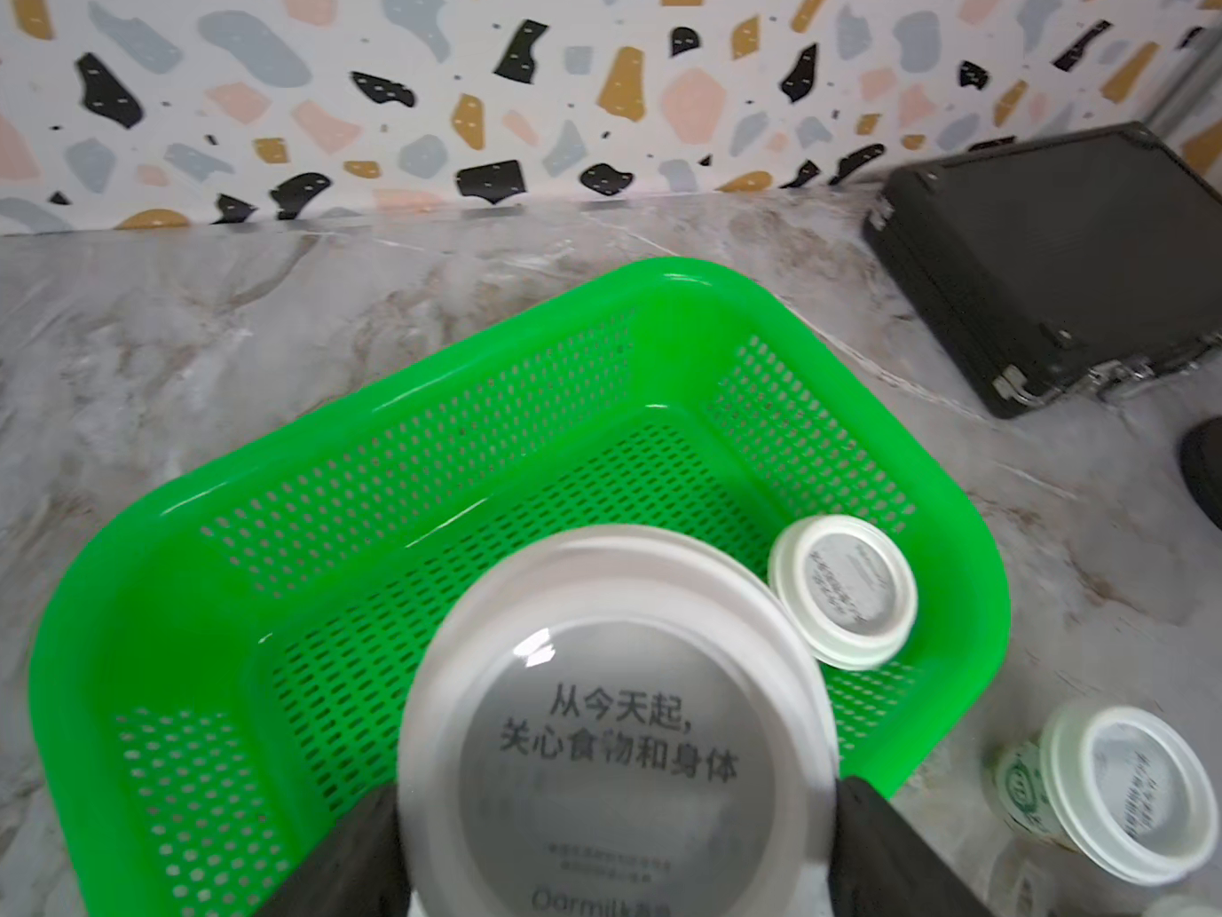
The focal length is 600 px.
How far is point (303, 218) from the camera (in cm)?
48.4
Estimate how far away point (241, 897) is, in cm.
23.1
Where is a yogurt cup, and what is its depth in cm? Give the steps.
Location: (614, 774)
Edges: (398, 753), (839, 753)
Size in pixels = 839 − 398 = 441 px
True size ≈ 6.5 cm
Depth = focal length × true size ÷ size in pixels = 600 × 6.5 ÷ 441 = 8.8 cm
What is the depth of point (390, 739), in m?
0.302
